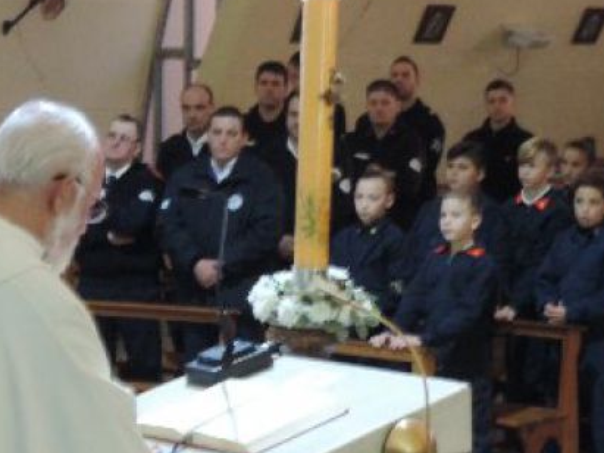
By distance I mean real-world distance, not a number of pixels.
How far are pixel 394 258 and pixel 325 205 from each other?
4269 mm

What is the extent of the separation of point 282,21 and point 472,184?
10.8 feet

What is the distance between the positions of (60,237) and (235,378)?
1.77 ft

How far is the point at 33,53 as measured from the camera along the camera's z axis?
432 inches

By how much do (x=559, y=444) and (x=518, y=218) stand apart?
41.8 inches

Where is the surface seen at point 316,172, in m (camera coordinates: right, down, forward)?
(0.02, -0.09, 3.54)

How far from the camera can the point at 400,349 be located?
7.24 meters

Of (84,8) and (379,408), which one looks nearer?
(379,408)

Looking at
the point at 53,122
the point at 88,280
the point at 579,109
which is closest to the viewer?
the point at 53,122

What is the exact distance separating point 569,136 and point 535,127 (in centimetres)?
38

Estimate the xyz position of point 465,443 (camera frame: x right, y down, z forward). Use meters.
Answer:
(0.29, 0.38, 3.68)

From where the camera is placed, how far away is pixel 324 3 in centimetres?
355

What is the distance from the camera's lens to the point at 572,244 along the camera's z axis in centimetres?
790

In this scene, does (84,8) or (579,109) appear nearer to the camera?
(84,8)

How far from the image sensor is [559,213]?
8.27 m

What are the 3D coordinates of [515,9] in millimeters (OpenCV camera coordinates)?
(1241, -1262, 12191)

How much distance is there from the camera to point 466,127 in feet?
41.3

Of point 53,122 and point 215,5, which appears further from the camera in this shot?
point 215,5

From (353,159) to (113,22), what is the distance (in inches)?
94.3

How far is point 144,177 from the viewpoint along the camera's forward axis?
875 cm

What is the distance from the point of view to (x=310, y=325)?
4.12 meters

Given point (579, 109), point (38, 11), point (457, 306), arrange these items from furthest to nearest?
point (579, 109)
point (38, 11)
point (457, 306)

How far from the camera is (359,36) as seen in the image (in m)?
11.5
